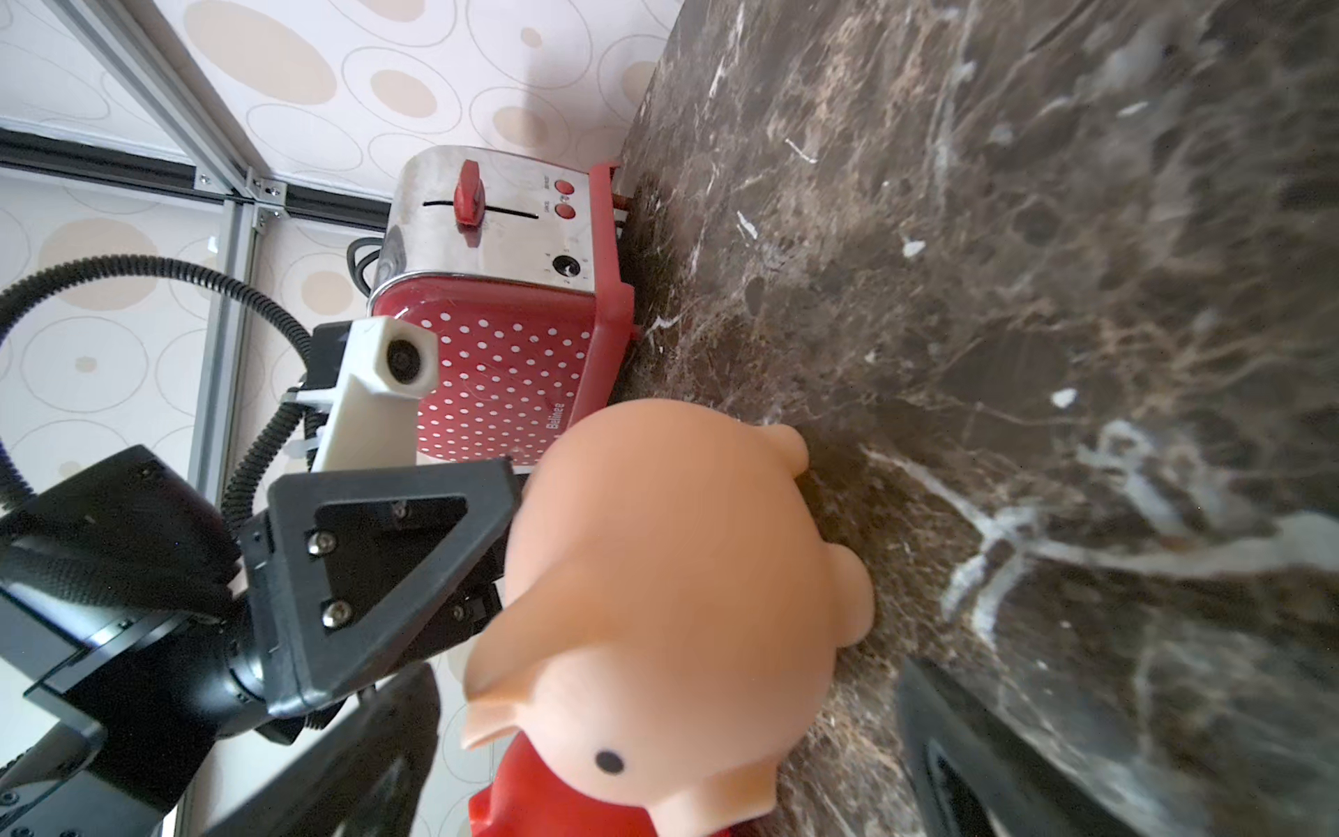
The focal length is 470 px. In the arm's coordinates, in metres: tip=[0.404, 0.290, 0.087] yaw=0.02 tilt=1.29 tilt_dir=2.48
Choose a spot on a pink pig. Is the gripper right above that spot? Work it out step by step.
Pink pig: at (685, 727)
Spot straight below the gripper: (940, 651)
Offset right in the image ~ -0.011 m
Offset up in the image ~ -0.013 m
Image right, in the arm's axes = (cos(yaw), sin(yaw)) = (cos(0.02), sin(0.02)) = (1.000, 0.020)
Image up, in the arm's axes = (-sin(yaw), cos(yaw)) = (-0.020, 1.000)
Move = offset right * image right + offset up * image up = -0.011 * (1.000, 0.020) + (-0.013) * (-0.020, 1.000) = (-0.011, -0.013) m
New position = tip + move = (0.404, 0.290) + (-0.011, -0.013) = (0.393, 0.277) m
Length of the move = sqrt((-0.011)**2 + (-0.013)**2) = 0.017 m
Lined up (within 0.02 m)? 0.017 < 0.02, so yes
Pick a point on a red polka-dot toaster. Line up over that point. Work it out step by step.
Red polka-dot toaster: at (499, 251)
Spot straight below the gripper: (940, 651)
Offset right in the image ~ -0.231 m
Offset up in the image ~ 0.201 m
Image right, in the arm's axes = (cos(yaw), sin(yaw)) = (cos(0.02), sin(0.02)) = (1.000, 0.020)
Image up, in the arm's axes = (-sin(yaw), cos(yaw)) = (-0.020, 1.000)
Move = offset right * image right + offset up * image up = -0.231 * (1.000, 0.020) + 0.201 * (-0.020, 1.000) = (-0.235, 0.196) m
New position = tip + move = (0.404, 0.290) + (-0.235, 0.196) = (0.169, 0.486) m
Length of the move = sqrt((-0.235)**2 + 0.196**2) = 0.306 m
Lined up before moving (within 0.02 m)? 0.306 >= 0.02, so no
